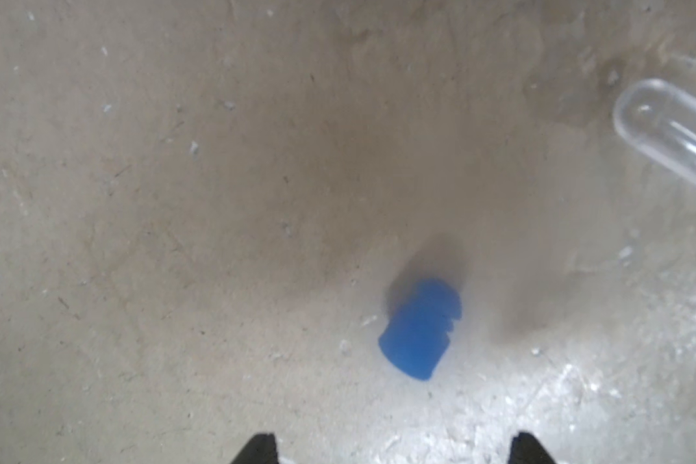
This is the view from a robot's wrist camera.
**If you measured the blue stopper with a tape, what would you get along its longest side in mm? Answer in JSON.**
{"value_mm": 23}

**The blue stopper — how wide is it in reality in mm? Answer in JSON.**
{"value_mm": 15}

